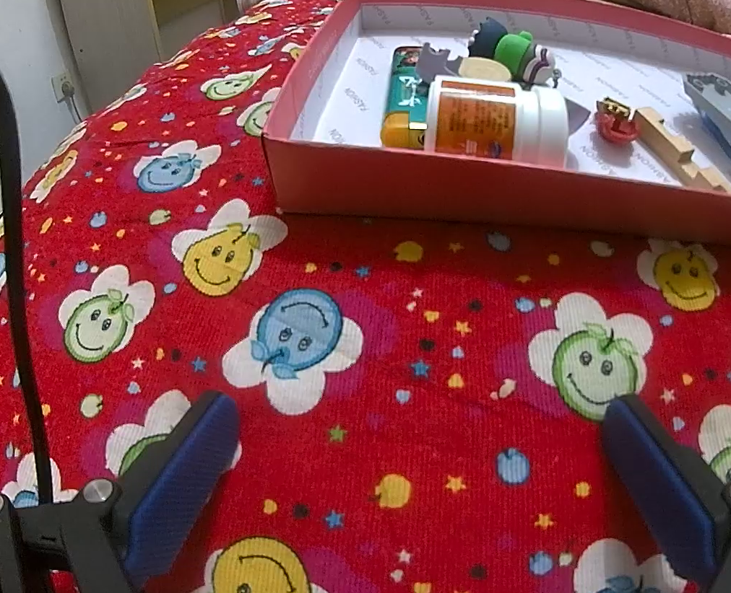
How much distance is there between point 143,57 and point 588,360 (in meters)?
1.356

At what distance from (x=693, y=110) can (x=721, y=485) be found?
0.725ft

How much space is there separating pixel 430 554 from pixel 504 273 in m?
0.085

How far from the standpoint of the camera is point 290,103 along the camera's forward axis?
0.150 meters

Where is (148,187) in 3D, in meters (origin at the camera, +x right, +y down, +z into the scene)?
(-0.094, -0.045, 0.169)

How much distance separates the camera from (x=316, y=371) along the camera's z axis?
0.120 m

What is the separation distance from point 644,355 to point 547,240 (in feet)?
0.167

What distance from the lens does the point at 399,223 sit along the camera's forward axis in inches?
5.82

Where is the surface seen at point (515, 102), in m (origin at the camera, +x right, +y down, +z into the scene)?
(0.044, -0.058, 0.117)

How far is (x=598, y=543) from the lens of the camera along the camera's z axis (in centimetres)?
8.4

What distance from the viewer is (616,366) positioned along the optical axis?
111 millimetres

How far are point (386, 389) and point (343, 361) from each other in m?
0.014

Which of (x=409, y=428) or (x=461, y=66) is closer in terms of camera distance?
(x=409, y=428)

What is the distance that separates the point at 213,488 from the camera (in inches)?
4.09

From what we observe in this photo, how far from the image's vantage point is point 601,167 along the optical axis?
15.6 cm

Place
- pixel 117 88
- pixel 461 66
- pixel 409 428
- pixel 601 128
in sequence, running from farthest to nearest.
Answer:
pixel 117 88 > pixel 461 66 > pixel 601 128 > pixel 409 428

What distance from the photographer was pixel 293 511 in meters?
0.100

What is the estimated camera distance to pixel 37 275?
14.6 cm

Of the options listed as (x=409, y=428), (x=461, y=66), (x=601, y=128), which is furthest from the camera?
(x=461, y=66)

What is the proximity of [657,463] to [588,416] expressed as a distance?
32 mm

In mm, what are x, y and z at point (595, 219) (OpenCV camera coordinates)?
(75, -25, 130)

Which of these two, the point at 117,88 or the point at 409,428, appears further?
the point at 117,88

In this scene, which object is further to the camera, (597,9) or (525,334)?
(597,9)
